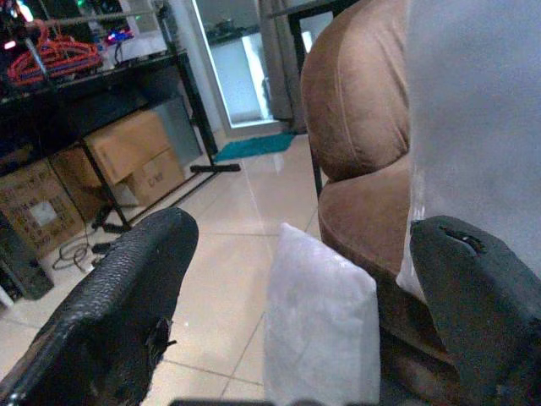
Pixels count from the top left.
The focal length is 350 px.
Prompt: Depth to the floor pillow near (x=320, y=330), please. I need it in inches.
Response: 18.9 inches.

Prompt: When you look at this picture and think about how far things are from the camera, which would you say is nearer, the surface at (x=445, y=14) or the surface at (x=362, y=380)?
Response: The surface at (x=445, y=14).

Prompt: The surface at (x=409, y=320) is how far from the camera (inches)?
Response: 19.5 inches.

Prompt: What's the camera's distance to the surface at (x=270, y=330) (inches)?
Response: 22.2 inches.

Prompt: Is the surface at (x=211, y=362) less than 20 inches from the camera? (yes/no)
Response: No.

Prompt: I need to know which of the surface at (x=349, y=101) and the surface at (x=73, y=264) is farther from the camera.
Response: The surface at (x=73, y=264).

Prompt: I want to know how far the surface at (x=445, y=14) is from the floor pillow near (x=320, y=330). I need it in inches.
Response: 15.5 inches.

